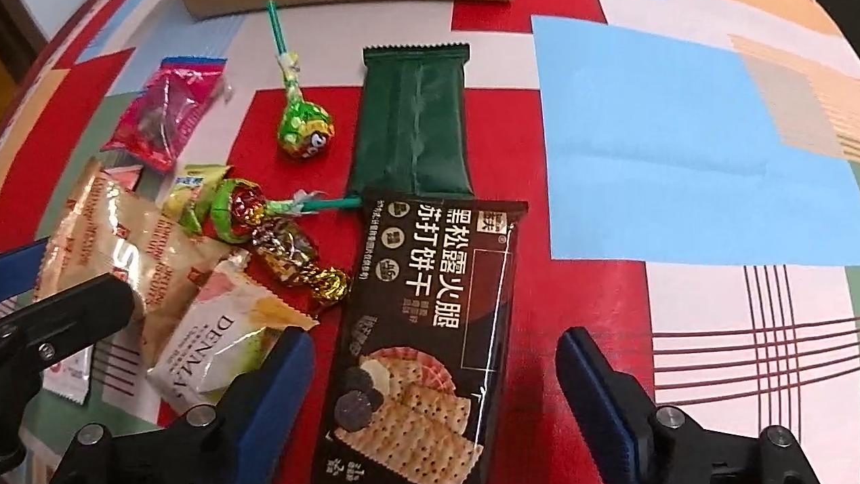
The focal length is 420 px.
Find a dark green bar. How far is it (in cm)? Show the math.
Location: (413, 118)
Edges: (358, 125), (464, 122)
Size in the image = √((464 - 358)² + (125 - 122)²) = 106 px
Real size ≈ 4.7 cm
Depth = focal length · real size / size in the image = 420 · 4.7 / 106 = 18.6 cm
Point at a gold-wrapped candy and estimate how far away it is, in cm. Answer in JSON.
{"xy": [294, 260], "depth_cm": 14.4}
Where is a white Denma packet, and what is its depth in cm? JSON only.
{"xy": [219, 341], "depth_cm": 12.1}
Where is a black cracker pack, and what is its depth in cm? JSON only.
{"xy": [430, 348], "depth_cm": 12.6}
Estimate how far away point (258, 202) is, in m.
0.152
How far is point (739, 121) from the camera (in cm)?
18.7
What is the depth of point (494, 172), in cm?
17.7
